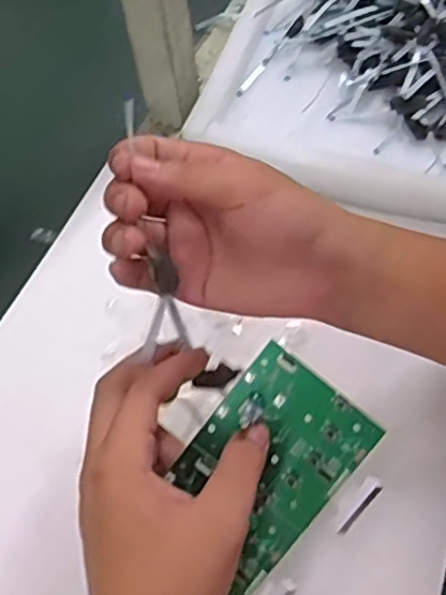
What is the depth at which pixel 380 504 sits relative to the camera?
47.2cm

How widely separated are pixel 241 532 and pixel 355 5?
1.621 feet

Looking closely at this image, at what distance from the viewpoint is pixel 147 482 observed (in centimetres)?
34.5

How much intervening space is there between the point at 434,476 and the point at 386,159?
0.858ft

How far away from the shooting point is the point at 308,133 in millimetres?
587

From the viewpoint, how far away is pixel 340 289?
14.58 inches

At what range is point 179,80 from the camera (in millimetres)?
591

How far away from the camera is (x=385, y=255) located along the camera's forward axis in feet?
1.23

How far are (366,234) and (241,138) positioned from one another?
0.785ft

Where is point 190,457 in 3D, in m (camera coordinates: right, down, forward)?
(-0.017, 0.087, 0.398)

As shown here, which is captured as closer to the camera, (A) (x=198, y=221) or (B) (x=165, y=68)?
(A) (x=198, y=221)

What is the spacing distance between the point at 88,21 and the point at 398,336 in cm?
58.0

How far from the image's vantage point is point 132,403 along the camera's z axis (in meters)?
0.37

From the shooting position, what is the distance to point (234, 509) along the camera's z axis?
338 millimetres

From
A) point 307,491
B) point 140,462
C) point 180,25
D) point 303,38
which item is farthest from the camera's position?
point 303,38

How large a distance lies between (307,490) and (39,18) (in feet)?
2.12

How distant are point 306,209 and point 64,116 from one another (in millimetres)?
557

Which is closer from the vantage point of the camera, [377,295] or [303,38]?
[377,295]

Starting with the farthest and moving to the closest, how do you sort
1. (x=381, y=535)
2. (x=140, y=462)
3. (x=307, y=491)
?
(x=381, y=535)
(x=307, y=491)
(x=140, y=462)

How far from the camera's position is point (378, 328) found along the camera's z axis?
398mm

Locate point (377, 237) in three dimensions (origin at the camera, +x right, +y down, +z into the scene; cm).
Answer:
(8.9, -3.5, 37.8)

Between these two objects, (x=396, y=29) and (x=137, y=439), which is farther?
(x=396, y=29)

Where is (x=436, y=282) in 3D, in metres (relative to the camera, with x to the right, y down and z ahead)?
(0.128, -0.009, 0.393)
